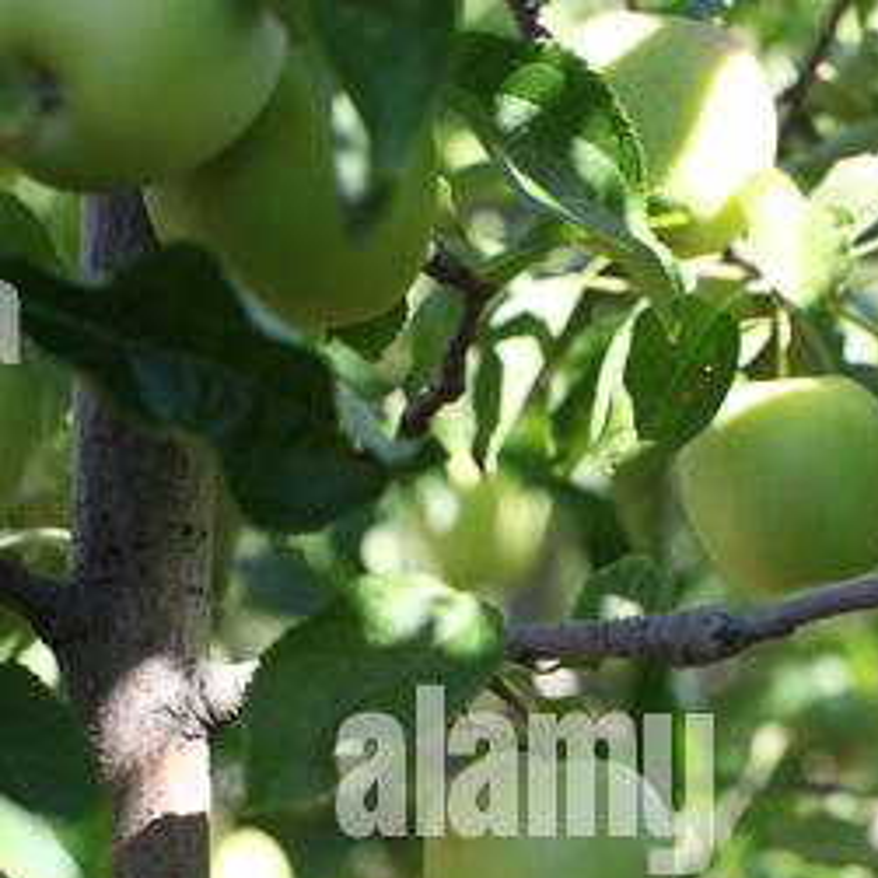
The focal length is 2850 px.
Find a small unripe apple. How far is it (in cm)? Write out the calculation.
Position in the image: (302, 215)
Opposite edges: (169, 180), (418, 271)
Span in pixels = √((418 − 169)² + (271 − 180)²) = 265 px
True span ≈ 6.3 cm
Distance = focal length × true span / span in pixels = 2850 × 6.3 / 265 = 67.8 cm
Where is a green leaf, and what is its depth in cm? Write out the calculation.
Position in the image: (564, 148)
Opposite edges: (477, 36), (676, 295)
Span in pixels = √((676 − 477)² + (295 − 36)²) = 327 px
True span ≈ 8.4 cm
Distance = focal length × true span / span in pixels = 2850 × 8.4 / 327 = 73.2 cm
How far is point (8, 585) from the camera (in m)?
0.754
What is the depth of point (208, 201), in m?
0.679
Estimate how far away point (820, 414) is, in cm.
88.4
